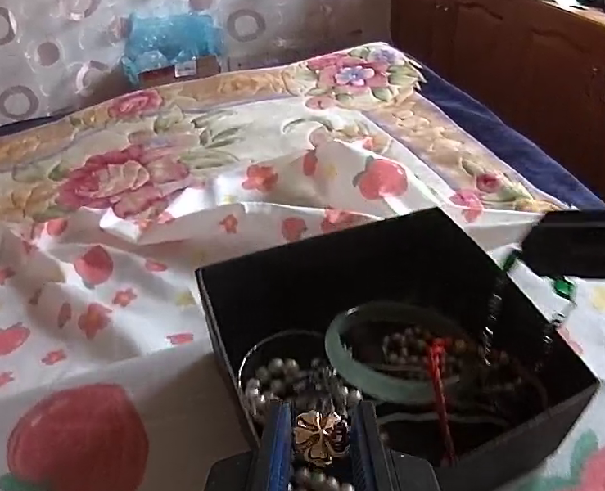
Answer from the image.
More than 140 millimetres between the camera and the spot at pixel (137, 407)? Return JSON.
Answer:
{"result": true}
Estimate the camera's range to the spot at pixel (165, 325). Give it in mm. Return JSON.
Answer:
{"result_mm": 619}
Checking: how far is the spot at pixel (417, 200) from my camera right now (mm)? Return JSON.
Answer:
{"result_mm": 693}
Which is the more faraway one, the spot at pixel (396, 255) or the spot at pixel (191, 243)? Return JSON.
Answer:
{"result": "spot at pixel (191, 243)"}
